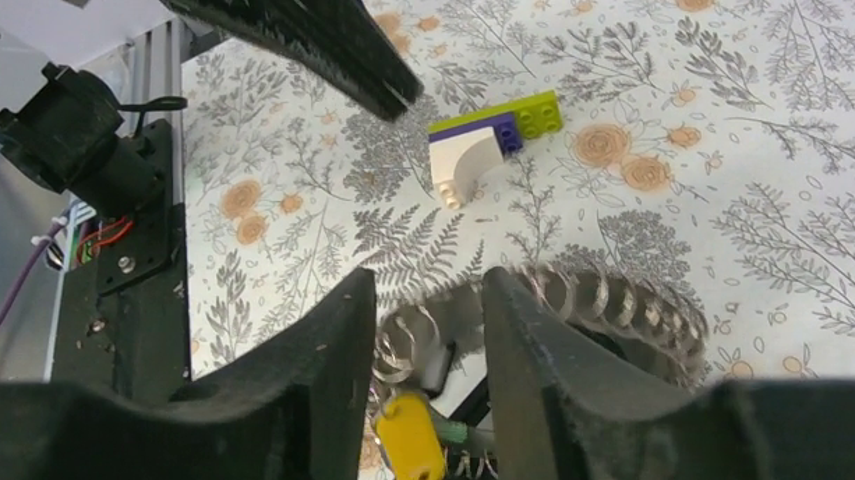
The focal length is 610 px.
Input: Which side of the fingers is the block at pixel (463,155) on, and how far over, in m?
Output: 0.023m right
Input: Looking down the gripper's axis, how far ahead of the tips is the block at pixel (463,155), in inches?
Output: 8.6in
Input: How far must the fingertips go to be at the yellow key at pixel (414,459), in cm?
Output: 15.8cm
